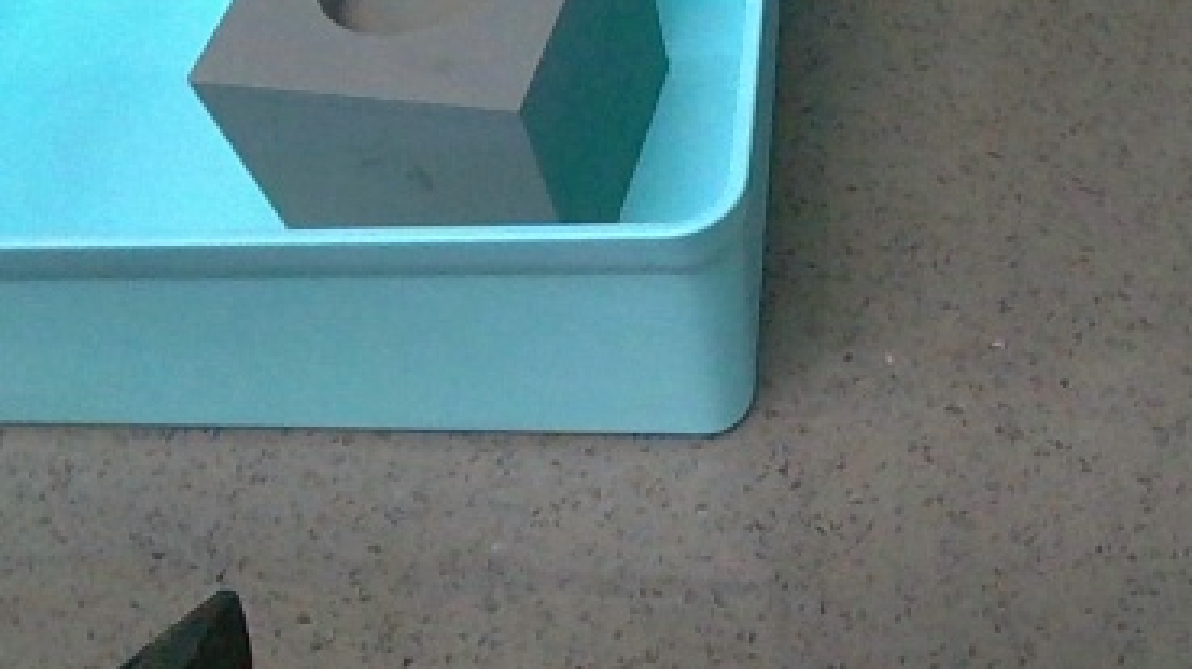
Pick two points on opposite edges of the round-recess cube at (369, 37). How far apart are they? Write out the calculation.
Real size ≈ 12.5 cm
Endpoints: (211, 37), (660, 37)
Size in the image = 660 - 211 = 449 px
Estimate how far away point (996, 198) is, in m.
0.355
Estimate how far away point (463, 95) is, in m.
0.295
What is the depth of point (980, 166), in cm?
36.2
